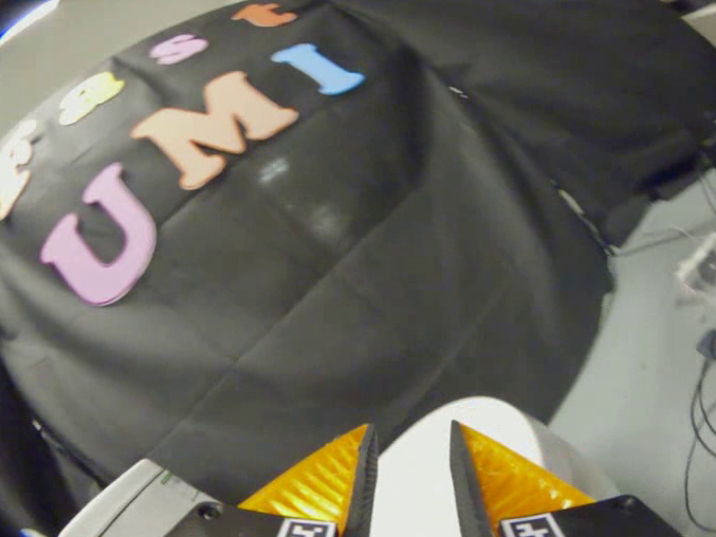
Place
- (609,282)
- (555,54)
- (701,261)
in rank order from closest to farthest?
(701,261) < (555,54) < (609,282)

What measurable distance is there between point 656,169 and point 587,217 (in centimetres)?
28.5

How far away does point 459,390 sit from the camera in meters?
0.663

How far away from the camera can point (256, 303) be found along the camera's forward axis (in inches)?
25.48

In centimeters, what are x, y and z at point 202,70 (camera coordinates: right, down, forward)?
(-47.2, -64.7, 75.2)

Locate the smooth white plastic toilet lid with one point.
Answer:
(420, 503)

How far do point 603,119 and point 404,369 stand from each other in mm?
889

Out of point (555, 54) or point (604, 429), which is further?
point (555, 54)

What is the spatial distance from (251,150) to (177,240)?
27.4 cm

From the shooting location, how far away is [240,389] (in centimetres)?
59.4

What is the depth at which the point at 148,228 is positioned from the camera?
0.634m

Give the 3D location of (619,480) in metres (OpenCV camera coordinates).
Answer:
(0.414, 0.400, 0.338)

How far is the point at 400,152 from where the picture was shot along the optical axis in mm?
798

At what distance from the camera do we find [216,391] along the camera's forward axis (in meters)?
0.585

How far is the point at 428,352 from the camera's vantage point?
26.64 inches

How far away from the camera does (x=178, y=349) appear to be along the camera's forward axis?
594mm

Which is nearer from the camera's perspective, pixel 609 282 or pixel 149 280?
pixel 149 280

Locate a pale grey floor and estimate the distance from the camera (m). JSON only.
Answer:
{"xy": [641, 397], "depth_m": 0.447}

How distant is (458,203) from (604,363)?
56.8 centimetres
